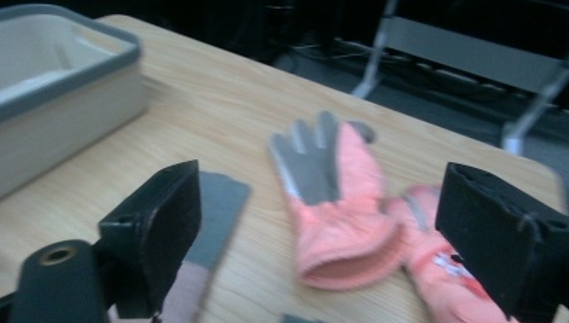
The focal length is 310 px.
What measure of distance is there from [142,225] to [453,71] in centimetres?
208.9

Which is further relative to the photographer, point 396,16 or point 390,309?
point 396,16

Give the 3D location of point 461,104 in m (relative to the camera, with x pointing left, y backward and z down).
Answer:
(-0.930, -1.606, -0.299)

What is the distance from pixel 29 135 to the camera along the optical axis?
0.927 ft

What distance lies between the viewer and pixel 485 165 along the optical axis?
38.9cm

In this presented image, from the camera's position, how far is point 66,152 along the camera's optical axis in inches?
12.82

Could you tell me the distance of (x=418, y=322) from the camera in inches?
9.55

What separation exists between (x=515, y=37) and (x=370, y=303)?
1.697m

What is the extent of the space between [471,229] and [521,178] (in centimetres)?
38.8

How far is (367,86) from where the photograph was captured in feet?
5.251

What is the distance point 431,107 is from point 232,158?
4.848 ft

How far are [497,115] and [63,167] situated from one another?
1827 mm

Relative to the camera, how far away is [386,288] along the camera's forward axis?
261 millimetres

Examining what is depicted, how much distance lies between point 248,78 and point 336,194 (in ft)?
0.925

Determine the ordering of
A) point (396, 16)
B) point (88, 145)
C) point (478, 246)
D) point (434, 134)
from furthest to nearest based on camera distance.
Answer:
point (396, 16)
point (434, 134)
point (88, 145)
point (478, 246)

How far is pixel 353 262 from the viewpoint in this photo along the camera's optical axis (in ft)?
0.812

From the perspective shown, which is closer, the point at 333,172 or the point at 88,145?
the point at 333,172

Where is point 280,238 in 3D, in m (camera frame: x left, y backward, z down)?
(0.003, -0.287, 0.072)

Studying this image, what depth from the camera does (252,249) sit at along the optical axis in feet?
0.909

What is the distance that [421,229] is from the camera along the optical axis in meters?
0.268

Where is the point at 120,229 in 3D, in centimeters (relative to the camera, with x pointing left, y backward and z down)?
(3.2, -6.1, 1.3)

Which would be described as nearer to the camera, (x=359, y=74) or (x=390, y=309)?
(x=390, y=309)

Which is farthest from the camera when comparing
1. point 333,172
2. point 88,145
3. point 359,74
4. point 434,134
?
point 359,74
